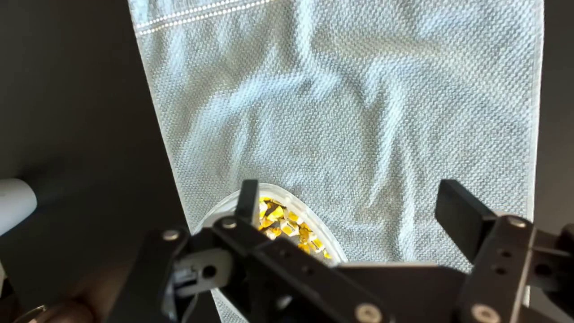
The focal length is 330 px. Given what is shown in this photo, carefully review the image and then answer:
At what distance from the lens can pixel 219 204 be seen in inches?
16.98

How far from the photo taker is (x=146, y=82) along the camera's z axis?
0.415 m

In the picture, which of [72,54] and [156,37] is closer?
[156,37]

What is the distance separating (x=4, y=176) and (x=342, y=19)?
0.590 meters

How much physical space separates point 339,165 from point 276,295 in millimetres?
292

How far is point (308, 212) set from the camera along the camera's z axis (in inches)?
15.80

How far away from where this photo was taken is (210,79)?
1.275ft

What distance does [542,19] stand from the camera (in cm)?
29.0

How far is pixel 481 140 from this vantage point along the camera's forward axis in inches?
13.13

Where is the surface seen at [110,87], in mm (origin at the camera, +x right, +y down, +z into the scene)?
(-235, -99, 432)

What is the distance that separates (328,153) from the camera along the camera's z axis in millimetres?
379

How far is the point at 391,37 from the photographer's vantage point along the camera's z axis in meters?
0.324

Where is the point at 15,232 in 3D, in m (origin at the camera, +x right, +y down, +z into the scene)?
(-0.483, 0.123, 0.582)

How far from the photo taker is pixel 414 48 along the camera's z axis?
320 millimetres

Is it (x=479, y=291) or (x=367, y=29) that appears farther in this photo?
(x=367, y=29)

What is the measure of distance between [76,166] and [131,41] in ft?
0.716

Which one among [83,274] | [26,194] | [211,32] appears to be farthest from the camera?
[83,274]

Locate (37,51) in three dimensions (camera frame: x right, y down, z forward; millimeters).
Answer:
(-339, -150, 445)

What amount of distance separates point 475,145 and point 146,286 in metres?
0.342

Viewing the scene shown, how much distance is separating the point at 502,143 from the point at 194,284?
1.091ft

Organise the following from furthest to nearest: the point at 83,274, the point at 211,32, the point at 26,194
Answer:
the point at 83,274
the point at 26,194
the point at 211,32

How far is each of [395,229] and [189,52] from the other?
31.9 cm

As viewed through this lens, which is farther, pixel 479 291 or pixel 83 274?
pixel 83 274
